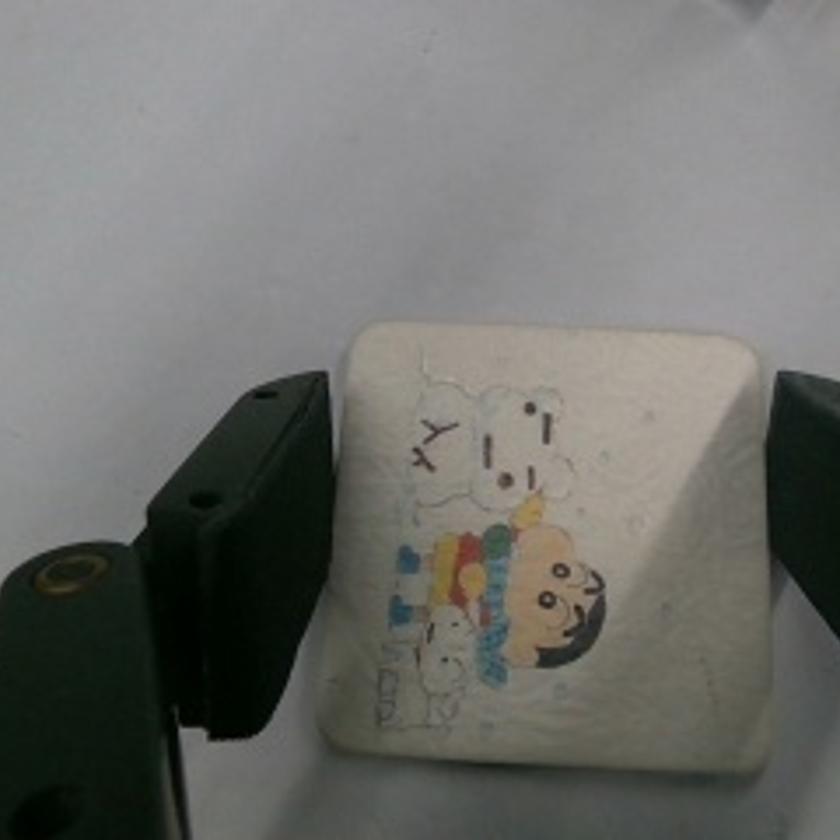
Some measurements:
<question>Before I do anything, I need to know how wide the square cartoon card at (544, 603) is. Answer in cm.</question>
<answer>5 centimetres</answer>
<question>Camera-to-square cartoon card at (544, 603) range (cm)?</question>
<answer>I'd estimate 9 centimetres.</answer>
